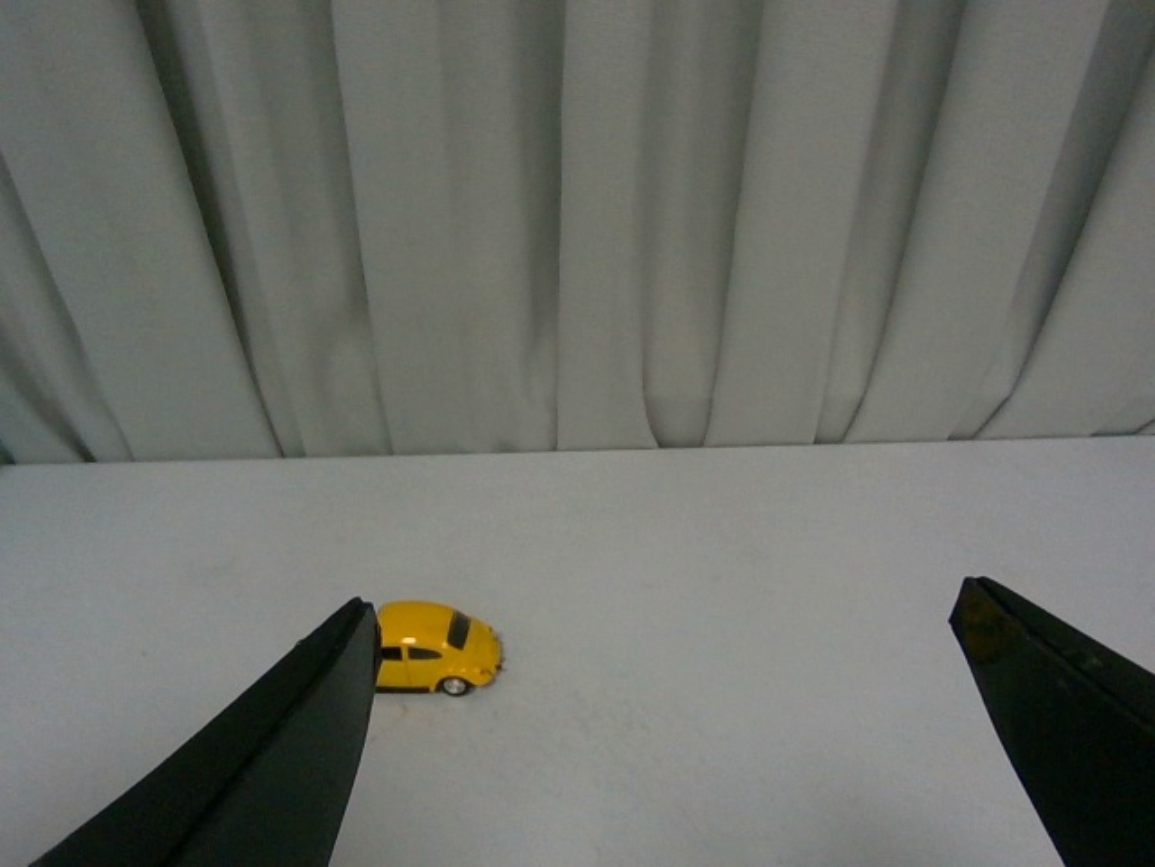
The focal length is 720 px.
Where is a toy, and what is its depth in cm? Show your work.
Position in the image: (435, 649)
Edge pixels: (439, 604), (439, 689)
Span in pixels = 689 - 604 = 85 px
True span ≈ 4.4 cm
Depth = focal length * true span / span in pixels = 720 * 4.4 / 85 = 37.3 cm
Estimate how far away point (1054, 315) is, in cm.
51.2
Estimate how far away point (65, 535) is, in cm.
52.8
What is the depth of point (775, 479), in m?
0.582
